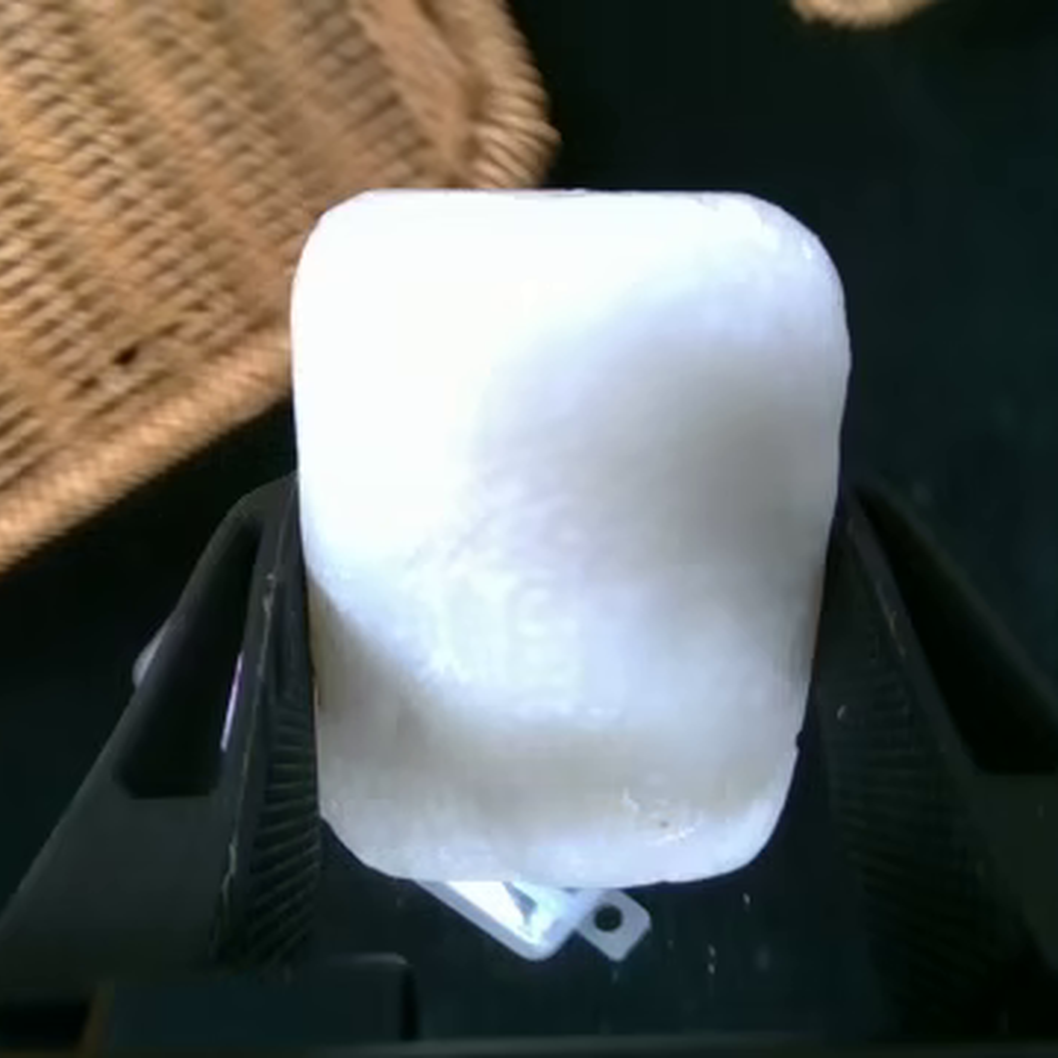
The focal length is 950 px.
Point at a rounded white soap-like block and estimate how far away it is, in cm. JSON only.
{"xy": [571, 351], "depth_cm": 9.9}
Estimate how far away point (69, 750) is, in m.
0.232
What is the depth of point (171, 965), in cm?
6.8
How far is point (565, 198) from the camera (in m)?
0.103
